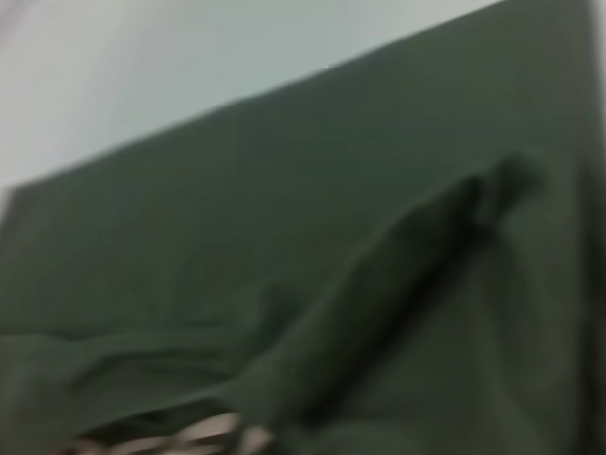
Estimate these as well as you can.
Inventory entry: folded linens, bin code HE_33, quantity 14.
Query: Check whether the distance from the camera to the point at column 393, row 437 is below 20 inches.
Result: yes
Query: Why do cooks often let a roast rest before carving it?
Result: Resting helps the meat hold on to more of its juices when it is cut.
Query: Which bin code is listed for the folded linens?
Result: The bin code listed is HE_33.
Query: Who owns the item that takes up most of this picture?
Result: The photo can't show who owns it, so I can't tell.
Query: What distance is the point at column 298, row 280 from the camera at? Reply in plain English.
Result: I'd say 16.5 inches.
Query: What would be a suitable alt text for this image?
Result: A blurry close-up of creased dark green fabric against a pale background, with a bit of light and dark patterning at the bottom edge.
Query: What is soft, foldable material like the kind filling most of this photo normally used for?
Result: Fabric is normally used to make things such as clothing, bedding and covers.
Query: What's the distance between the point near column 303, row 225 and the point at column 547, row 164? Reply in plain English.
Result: About 6.0 inches, straight-line.
